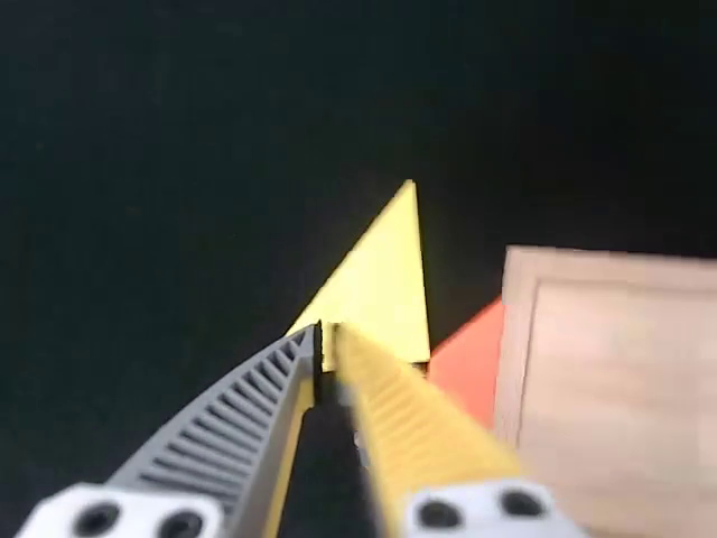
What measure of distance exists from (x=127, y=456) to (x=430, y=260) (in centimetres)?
14.5

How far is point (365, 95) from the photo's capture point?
0.618 feet

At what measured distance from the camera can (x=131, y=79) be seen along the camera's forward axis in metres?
0.19

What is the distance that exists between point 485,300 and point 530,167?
52 millimetres

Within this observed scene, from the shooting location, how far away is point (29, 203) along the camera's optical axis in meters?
0.20

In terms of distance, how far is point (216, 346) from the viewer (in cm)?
20.0

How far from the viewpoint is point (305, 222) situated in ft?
0.64

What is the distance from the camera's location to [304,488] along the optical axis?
0.673ft

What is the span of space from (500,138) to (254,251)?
10.1cm

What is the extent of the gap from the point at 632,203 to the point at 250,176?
14.3cm

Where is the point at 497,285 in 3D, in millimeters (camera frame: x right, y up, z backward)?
(58, -9, -194)

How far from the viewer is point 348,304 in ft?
0.64

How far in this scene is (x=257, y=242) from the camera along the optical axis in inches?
7.67

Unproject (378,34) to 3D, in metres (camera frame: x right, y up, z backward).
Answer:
(0.012, 0.083, -0.186)

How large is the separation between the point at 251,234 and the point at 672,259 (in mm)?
159

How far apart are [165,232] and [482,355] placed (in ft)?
0.43

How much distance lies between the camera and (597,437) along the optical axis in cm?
19.7

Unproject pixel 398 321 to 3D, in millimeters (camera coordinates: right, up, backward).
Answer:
(20, -23, -196)
